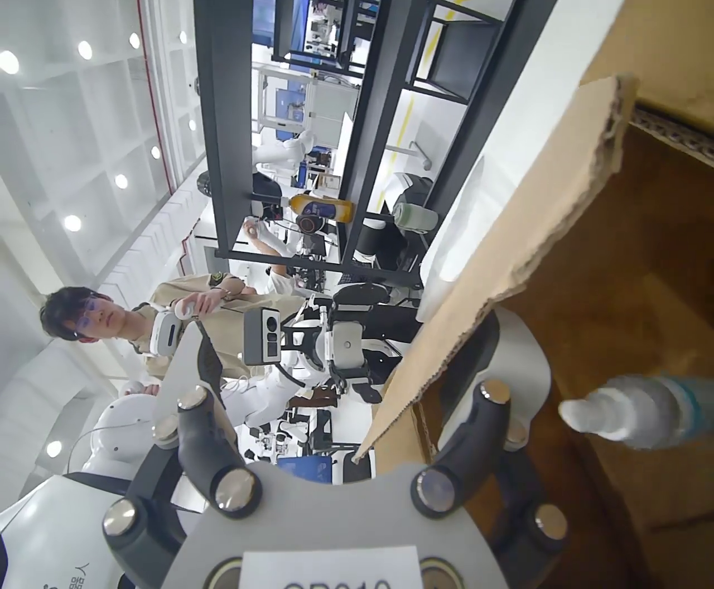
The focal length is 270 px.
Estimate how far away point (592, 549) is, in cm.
19.1
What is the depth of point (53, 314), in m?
0.734
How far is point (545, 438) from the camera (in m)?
0.231
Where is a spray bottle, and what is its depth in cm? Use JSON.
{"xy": [630, 419], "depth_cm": 11.7}
